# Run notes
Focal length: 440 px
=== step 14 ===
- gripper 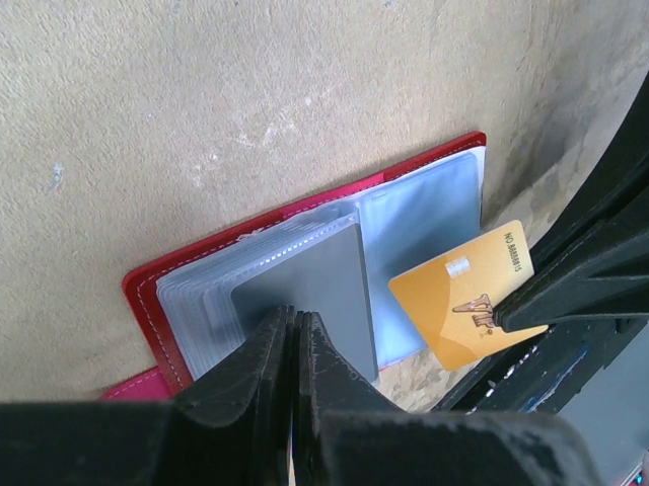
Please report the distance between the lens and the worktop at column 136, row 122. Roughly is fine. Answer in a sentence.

The distance between the lens and the worktop at column 136, row 122 is 12 cm.

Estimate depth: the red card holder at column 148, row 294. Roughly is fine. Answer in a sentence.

The red card holder at column 148, row 294 has a depth from the camera of 14 cm.

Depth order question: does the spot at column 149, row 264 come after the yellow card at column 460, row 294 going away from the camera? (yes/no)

No

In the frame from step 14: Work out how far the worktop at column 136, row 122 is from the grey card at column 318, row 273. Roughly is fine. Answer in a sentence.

The distance of the worktop at column 136, row 122 from the grey card at column 318, row 273 is about 8 cm.

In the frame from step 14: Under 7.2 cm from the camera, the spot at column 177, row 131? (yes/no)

No

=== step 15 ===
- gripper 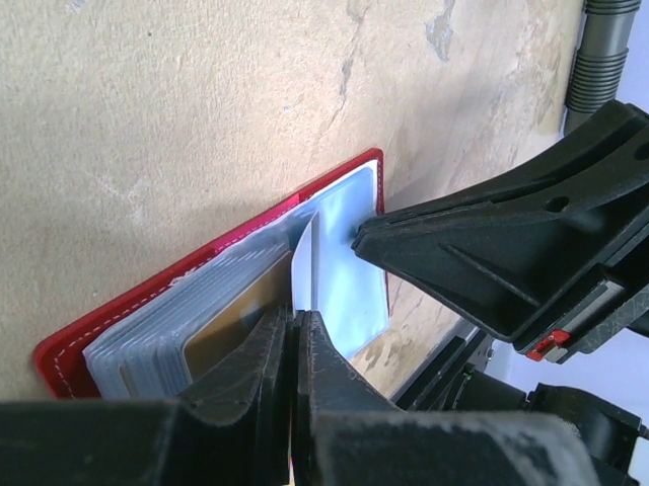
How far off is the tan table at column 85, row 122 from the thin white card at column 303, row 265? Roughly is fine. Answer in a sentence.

The thin white card at column 303, row 265 and the tan table at column 85, row 122 are 10 cm apart.

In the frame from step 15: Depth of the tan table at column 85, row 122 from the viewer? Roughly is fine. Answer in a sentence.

The camera is separated from the tan table at column 85, row 122 by 10 cm.

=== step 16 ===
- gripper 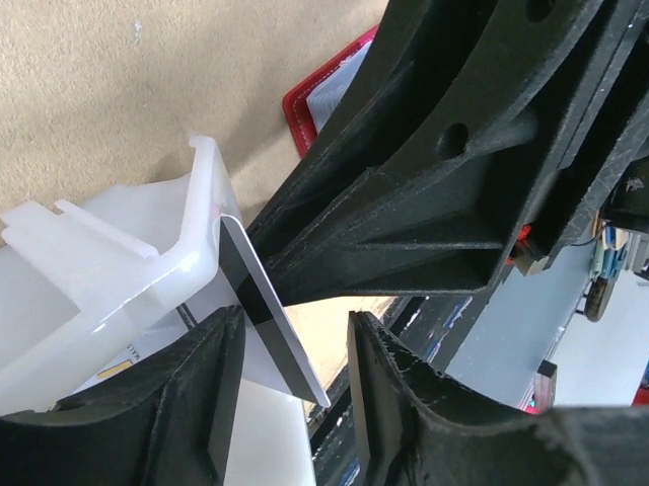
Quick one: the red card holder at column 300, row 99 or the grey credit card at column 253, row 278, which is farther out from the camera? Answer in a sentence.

Of the grey credit card at column 253, row 278 and the red card holder at column 300, row 99, the one sitting further away is the red card holder.

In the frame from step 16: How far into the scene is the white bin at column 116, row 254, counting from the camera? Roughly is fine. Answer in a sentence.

Seen from the camera, the white bin at column 116, row 254 lies at a depth of 9 cm.

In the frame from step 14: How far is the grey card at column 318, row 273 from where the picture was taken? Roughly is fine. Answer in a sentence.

Measured from the camera, the grey card at column 318, row 273 is 16 cm away.

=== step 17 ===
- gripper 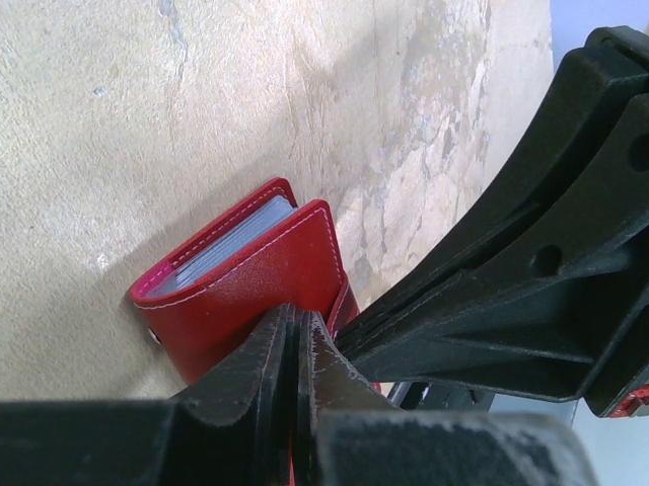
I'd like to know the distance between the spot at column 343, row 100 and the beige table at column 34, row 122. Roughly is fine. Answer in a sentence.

The spot at column 343, row 100 and the beige table at column 34, row 122 sit about 13 cm from each other.

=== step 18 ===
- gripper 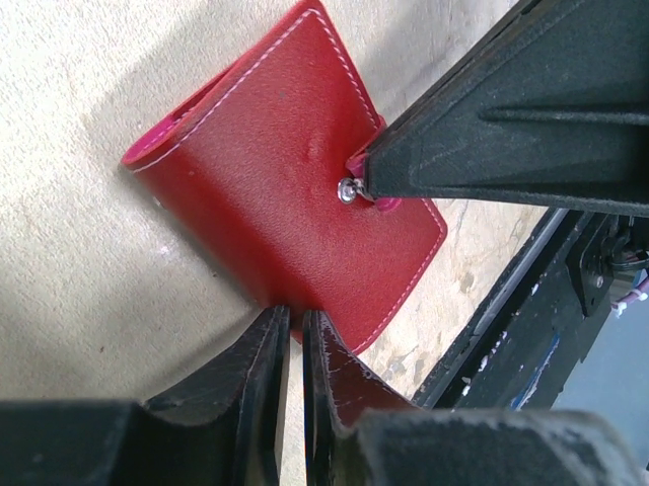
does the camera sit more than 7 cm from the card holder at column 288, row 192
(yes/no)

Yes

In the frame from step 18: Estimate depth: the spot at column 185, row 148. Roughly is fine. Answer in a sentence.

Measured from the camera, the spot at column 185, row 148 is 11 cm away.

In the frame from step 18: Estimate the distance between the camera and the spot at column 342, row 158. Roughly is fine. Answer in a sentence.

In camera coordinates, the spot at column 342, row 158 has a depth of 14 cm.

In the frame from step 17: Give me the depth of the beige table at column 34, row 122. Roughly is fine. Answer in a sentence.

The distance between the camera and the beige table at column 34, row 122 comes out to 11 cm.

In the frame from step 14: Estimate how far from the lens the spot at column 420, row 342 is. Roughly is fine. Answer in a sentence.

Measured from the camera, the spot at column 420, row 342 is 22 cm away.

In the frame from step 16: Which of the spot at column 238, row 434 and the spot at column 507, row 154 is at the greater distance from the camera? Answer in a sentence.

Ranking the spot at column 238, row 434 and the spot at column 507, row 154 by depth, the farther comes out as the spot at column 238, row 434.

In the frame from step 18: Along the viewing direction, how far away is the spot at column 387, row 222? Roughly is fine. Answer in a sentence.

Along the camera's viewing axis, the spot at column 387, row 222 is 15 cm out.

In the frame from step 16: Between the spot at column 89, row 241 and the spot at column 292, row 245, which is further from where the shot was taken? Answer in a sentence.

For the spot at column 292, row 245 versus the spot at column 89, row 241, the deeper object is the spot at column 292, row 245.

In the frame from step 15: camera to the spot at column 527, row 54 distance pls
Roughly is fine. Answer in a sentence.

From the lens, the spot at column 527, row 54 is about 34 cm away.

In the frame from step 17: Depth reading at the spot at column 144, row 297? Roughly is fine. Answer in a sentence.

The distance between the camera and the spot at column 144, row 297 comes out to 13 cm.

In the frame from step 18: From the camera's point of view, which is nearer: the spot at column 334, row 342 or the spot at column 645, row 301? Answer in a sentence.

Comparing how far the spot at column 334, row 342 and the spot at column 645, row 301 are from the camera, the nearer is the spot at column 334, row 342.

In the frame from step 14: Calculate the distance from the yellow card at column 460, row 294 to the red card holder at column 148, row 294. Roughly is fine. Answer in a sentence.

Going straight from the yellow card at column 460, row 294 to the red card holder at column 148, row 294 covers 12 cm.

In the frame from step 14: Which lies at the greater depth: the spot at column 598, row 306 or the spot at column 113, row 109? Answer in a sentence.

Given the spot at column 598, row 306 and the spot at column 113, row 109, the farther one from the lens is the spot at column 598, row 306.

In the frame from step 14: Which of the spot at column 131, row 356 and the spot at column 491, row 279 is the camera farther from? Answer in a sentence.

Of the spot at column 131, row 356 and the spot at column 491, row 279, the one sitting further away is the spot at column 491, row 279.

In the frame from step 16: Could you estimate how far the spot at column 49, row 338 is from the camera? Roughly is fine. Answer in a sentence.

The estimated depth of the spot at column 49, row 338 from the camera is 7 cm.

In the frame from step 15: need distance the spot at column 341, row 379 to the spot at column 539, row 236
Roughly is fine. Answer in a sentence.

The spot at column 341, row 379 and the spot at column 539, row 236 sit about 13 cm from each other.

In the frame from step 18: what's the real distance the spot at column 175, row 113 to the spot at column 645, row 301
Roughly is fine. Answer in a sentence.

The straight-line distance between the spot at column 175, row 113 and the spot at column 645, row 301 is 53 cm.

